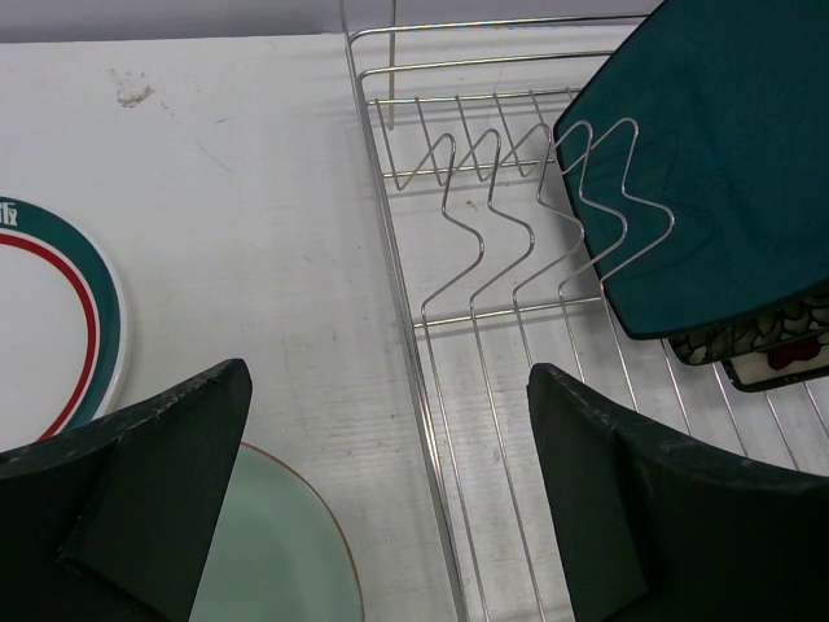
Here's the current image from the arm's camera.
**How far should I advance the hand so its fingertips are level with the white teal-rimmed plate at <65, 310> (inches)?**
4

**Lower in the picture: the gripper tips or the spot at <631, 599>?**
the spot at <631, 599>

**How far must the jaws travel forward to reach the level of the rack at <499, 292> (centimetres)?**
15

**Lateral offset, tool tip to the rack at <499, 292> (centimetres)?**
7 right

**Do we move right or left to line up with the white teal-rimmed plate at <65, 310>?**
left

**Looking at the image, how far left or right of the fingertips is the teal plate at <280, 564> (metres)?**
0.06 left

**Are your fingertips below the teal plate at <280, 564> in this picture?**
no

